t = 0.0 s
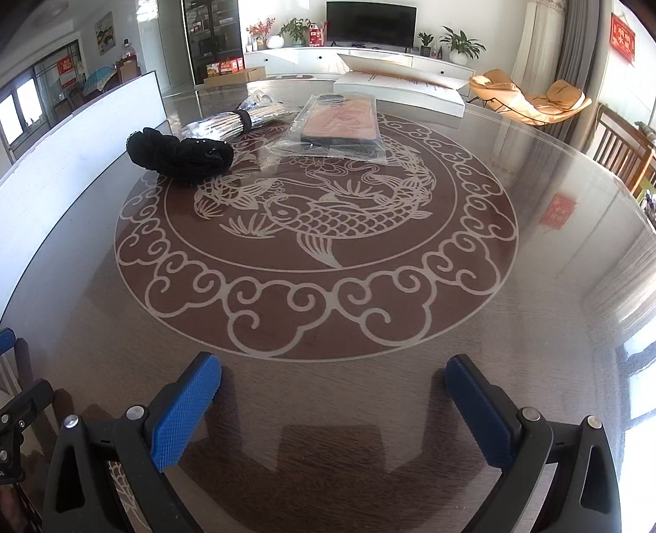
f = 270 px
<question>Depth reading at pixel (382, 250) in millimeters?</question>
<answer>157</answer>
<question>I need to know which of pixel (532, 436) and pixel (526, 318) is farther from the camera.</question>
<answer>pixel (526, 318)</answer>
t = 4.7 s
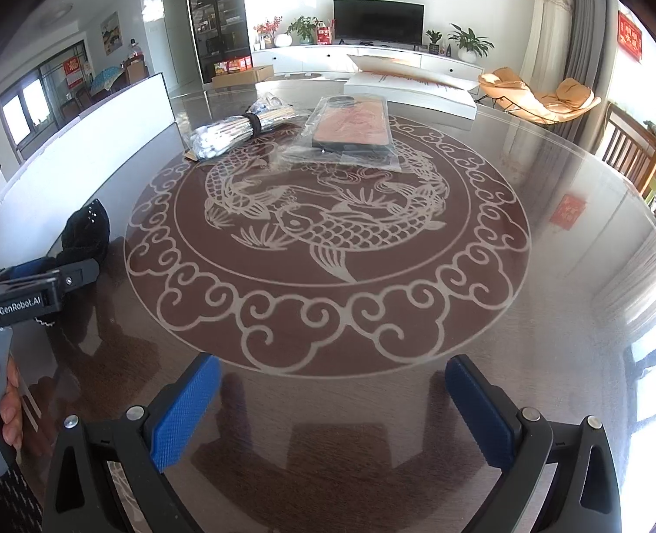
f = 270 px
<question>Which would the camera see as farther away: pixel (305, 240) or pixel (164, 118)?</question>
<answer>pixel (164, 118)</answer>
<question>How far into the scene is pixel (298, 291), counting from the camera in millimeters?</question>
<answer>145</answer>
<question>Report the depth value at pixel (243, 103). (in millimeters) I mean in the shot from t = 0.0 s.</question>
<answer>260</answer>
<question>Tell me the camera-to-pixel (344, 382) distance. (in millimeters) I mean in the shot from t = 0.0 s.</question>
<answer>110</answer>
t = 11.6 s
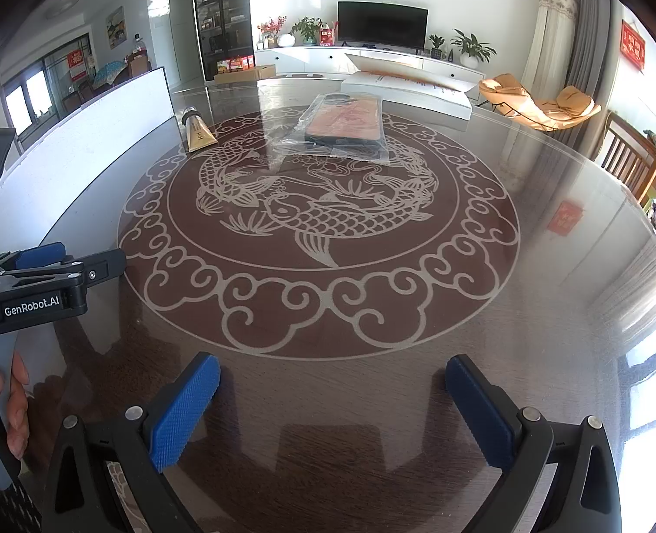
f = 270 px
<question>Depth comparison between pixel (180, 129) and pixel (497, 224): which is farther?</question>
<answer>pixel (180, 129)</answer>
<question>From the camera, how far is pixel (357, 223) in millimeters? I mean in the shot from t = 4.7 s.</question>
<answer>176</answer>
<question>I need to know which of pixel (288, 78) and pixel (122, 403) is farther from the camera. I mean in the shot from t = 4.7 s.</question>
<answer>pixel (288, 78)</answer>
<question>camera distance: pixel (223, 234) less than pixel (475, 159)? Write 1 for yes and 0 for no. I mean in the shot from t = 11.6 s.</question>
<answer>1</answer>
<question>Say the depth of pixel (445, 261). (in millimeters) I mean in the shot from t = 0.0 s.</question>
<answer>151</answer>
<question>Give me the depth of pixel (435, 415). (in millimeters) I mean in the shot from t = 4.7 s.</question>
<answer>100</answer>
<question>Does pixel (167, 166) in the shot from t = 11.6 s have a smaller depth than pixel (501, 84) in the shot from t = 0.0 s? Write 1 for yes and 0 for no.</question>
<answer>1</answer>
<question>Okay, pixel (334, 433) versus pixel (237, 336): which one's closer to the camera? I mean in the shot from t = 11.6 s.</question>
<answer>pixel (334, 433)</answer>
